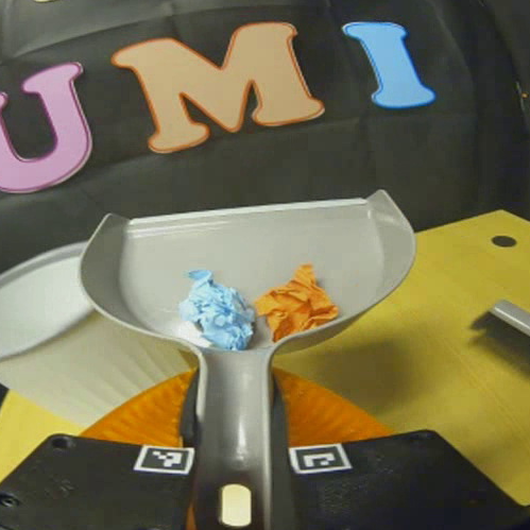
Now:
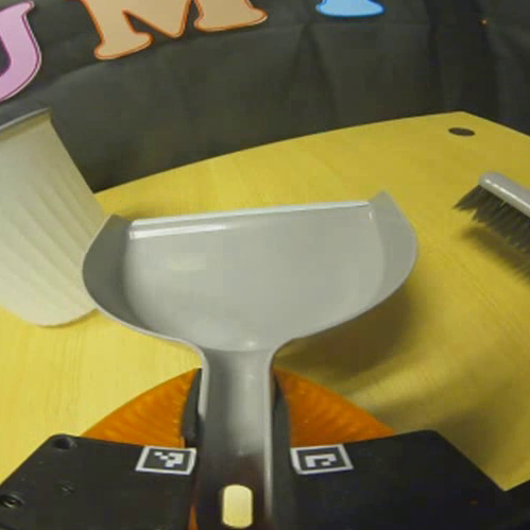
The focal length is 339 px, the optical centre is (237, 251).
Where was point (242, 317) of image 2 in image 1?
hidden
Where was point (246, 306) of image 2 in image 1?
hidden
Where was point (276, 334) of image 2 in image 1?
hidden
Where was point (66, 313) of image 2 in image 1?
hidden
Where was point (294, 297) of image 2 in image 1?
hidden
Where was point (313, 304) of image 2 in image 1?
hidden
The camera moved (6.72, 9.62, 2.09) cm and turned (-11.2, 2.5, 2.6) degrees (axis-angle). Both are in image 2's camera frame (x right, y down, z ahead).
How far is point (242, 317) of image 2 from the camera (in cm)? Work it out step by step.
In image 1: hidden, so can't triangulate
Depth by eye: about 19.2 cm
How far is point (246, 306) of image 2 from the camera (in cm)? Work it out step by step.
In image 1: hidden, so can't triangulate
Depth by eye: about 19.8 cm
